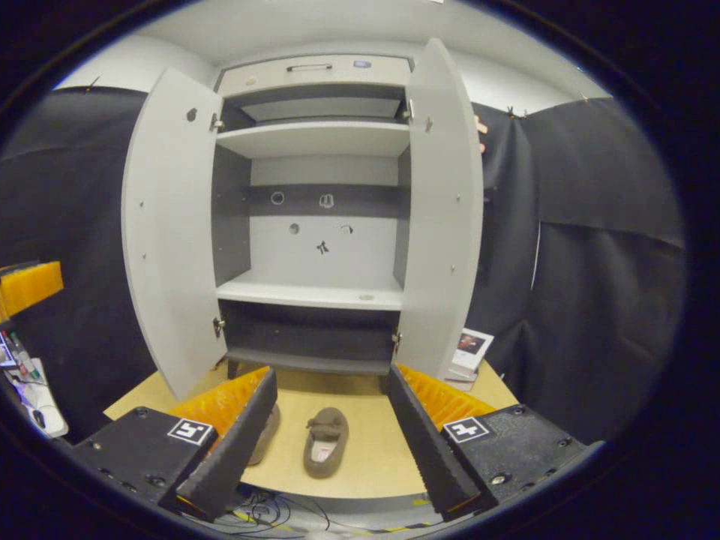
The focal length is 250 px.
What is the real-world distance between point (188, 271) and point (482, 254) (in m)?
1.147

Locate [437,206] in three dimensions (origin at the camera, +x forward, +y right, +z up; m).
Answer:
(0.344, 0.121, 0.109)

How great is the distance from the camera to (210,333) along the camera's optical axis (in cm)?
47.4

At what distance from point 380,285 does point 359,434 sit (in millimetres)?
470

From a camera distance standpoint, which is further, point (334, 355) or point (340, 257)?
point (340, 257)

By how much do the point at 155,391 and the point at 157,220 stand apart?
0.577 meters

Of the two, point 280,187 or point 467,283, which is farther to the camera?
point 280,187

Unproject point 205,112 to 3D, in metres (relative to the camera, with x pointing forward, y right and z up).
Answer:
(0.334, -0.324, 0.411)

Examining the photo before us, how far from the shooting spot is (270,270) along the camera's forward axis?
31.79 inches

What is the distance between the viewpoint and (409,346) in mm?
447

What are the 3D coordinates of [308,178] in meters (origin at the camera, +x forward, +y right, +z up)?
(0.741, -0.163, 0.352)

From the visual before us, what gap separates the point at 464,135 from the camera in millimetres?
220

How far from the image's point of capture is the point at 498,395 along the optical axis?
0.546 m

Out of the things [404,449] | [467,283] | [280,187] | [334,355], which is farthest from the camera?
[280,187]

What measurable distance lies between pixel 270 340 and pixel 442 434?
667mm

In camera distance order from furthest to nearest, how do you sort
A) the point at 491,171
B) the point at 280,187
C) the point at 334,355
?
the point at 491,171, the point at 280,187, the point at 334,355

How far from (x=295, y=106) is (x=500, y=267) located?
3.768 ft

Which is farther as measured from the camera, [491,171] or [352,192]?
[491,171]

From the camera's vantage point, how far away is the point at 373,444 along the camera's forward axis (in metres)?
0.406

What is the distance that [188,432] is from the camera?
0.050m

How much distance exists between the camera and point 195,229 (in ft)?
1.362

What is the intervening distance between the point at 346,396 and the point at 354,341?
190 mm

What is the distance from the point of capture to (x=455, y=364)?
645 mm
